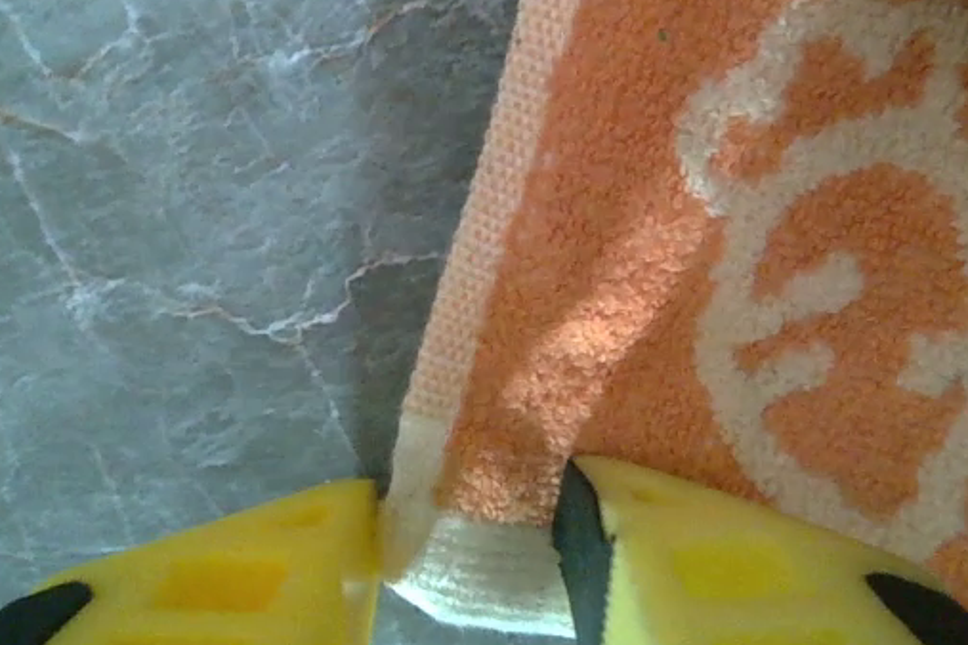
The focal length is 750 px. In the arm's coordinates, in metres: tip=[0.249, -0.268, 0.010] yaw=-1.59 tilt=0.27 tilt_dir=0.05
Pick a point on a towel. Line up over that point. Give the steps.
Towel: at (766, 262)
Going straight down, the gripper lands at: (475, 495)
Error right in the image ≈ 0.033 m
Error up in the image ≈ 0.030 m
Image right, in the arm's axes = (cos(yaw), sin(yaw)) = (cos(-1.59), sin(-1.59)) = (-0.019, -1.000)
Image up, in the arm's axes = (-sin(yaw), cos(yaw)) = (1.000, -0.019)
Move = error right × image right + error up × image up = 0.033 × (-0.019, -1.000) + 0.030 × (1.000, -0.019) = (0.029, -0.034) m
Target = tip + move = (0.249, -0.268) + (0.029, -0.034) = (0.278, -0.302) m
Distance to move = √(0.029² + (-0.034)²) = 0.045 m
Already lined up (within 0.02 m)? 0.045 ≥ 0.02, so no
